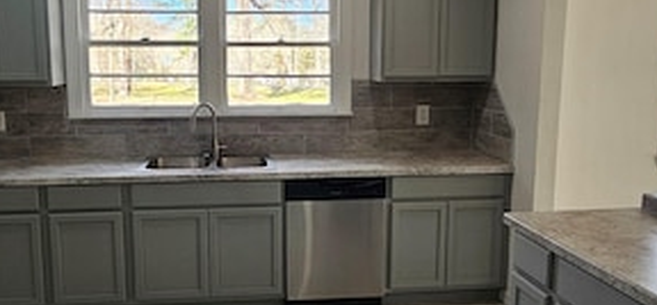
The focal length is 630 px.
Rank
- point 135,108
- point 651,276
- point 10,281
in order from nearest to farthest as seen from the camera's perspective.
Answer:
point 651,276
point 10,281
point 135,108

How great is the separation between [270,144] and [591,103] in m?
2.12

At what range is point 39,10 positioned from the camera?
11.8 feet

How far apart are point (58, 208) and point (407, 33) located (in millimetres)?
2376

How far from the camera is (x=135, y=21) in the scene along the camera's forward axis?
13.4ft

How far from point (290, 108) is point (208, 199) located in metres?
1.00

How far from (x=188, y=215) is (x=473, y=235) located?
1761 millimetres

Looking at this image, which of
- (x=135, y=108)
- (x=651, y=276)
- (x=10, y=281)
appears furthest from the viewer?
(x=135, y=108)

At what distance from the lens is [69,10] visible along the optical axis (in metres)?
3.92

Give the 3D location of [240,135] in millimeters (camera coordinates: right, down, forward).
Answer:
(-613, -118, 4287)

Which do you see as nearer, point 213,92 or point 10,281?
point 10,281

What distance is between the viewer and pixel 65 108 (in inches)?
159

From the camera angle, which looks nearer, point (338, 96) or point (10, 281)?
point (10, 281)

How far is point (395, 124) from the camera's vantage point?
4477 mm

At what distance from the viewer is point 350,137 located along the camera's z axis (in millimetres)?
4431

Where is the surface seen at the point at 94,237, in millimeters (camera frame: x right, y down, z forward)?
(-1358, 493, 3557)

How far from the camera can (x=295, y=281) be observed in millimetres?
3828

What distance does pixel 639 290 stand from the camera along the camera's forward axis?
182 cm

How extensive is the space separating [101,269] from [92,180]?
21.0 inches

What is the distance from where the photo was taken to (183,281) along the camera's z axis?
3.70 metres

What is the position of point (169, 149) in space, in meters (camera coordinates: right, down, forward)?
(-1.08, -0.02, 4.19)

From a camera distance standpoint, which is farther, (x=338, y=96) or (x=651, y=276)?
(x=338, y=96)

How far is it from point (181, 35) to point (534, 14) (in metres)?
2.20
